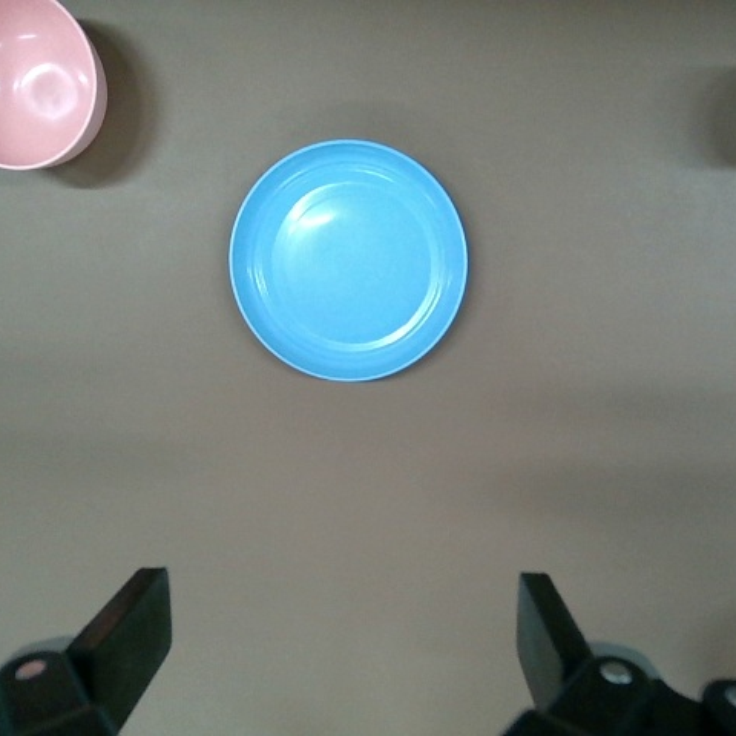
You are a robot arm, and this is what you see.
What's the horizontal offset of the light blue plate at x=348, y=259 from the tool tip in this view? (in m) Maybe 0.020 m left.
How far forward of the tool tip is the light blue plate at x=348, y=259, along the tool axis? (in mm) 365 mm in the pointing direction.
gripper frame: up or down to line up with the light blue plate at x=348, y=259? It's up.
